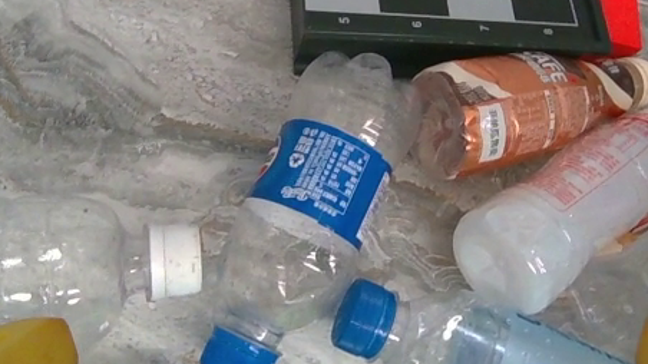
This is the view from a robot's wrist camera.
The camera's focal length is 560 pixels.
**Splitting the photo down the middle, which half would be safe to throw away if the white red-capped bottle at [525, 244] is needed, left or right?**
left

**If the wrist turned the camera away from the white red-capped bottle at [525, 244], would it be turning right or left?**
left

